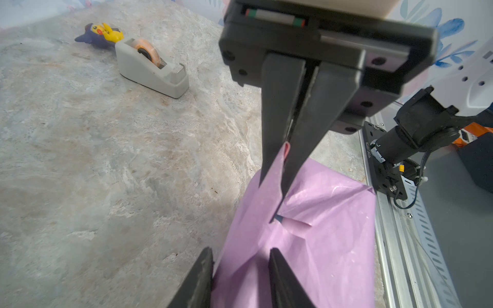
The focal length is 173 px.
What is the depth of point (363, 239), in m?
0.11
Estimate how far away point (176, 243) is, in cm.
20.6
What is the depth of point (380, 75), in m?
0.09
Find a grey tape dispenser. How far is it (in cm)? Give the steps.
Pixel: (152, 72)
Opposite edges: (143, 85), (158, 51)
Apparent size = sqrt((158 - 143)^2 + (85 - 51)^2) = 37 px
Real size: about 6.3 cm
Depth = focal length * real size / apparent size = 173 * 6.3 / 37 = 29.5 cm
